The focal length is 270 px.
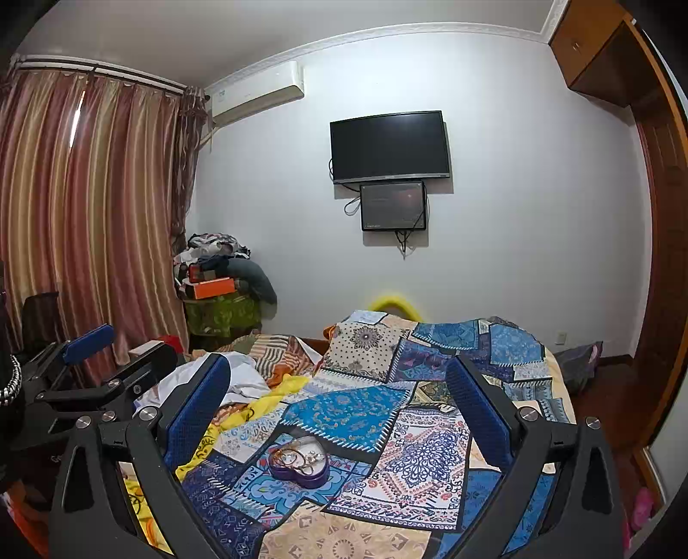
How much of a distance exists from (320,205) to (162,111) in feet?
5.635

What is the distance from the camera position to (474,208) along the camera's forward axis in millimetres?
1389

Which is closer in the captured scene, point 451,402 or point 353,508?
point 353,508

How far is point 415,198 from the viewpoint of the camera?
1.437 metres

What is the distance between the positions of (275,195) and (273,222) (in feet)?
0.652

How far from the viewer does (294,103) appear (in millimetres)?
1639

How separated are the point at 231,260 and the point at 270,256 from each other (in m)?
0.322

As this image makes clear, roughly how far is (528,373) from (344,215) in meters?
1.400

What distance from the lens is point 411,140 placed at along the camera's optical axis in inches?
54.17

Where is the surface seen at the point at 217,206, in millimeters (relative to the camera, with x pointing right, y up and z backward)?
(-1007, 670, -2042)

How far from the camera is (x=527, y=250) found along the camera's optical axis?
1.309 metres

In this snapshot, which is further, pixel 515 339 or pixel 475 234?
pixel 475 234

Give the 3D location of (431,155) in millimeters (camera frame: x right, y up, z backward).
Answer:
(564, 761, -1356)

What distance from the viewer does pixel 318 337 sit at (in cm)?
192.9

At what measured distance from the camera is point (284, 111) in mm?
1680

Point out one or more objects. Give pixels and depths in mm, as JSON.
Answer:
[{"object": "dish", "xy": [300, 463], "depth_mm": 364}]

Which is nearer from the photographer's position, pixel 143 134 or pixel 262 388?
pixel 262 388

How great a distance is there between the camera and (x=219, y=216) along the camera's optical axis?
2.052 meters
